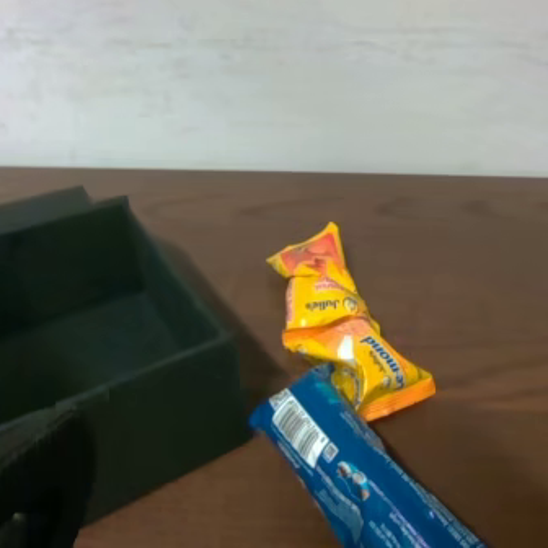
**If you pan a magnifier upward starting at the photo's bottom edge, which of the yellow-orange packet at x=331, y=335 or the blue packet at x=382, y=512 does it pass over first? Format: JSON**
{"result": "the blue packet"}

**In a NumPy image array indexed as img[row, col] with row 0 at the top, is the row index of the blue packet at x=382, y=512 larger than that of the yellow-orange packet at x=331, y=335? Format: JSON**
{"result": "yes"}

